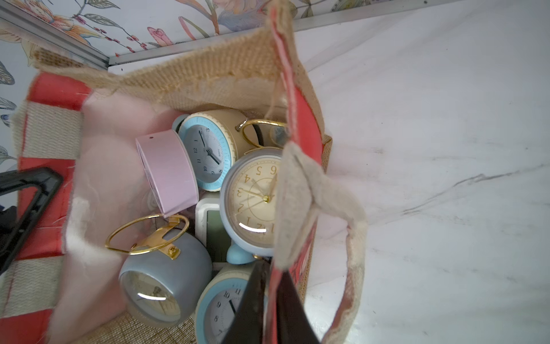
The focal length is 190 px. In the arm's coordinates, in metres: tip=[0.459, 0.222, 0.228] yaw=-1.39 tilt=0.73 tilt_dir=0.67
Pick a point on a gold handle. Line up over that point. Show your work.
Gold handle: at (172, 251)
Spot straight below the gripper: (324, 224)
Offset right in the image ≈ -0.128 m
Offset up in the image ≈ -0.014 m
Image right, in the arm's axes = (cos(yaw), sin(yaw)) = (cos(-1.39), sin(-1.39)) = (0.180, -0.984)
Image up, in the arm's axes = (-sin(yaw), cos(yaw)) = (0.984, 0.180)
Move = offset right × image right + offset up × image up = -0.128 × (0.180, -0.984) + (-0.014) × (0.984, 0.180) = (-0.037, 0.123) m
New position = tip + move = (0.459, 0.222) + (-0.037, 0.123) = (0.422, 0.345) m
Length of the move = √((-0.037)² + 0.123²) = 0.128 m
Lined up before moving (within 0.02 m)? 0.128 ≥ 0.02, so no
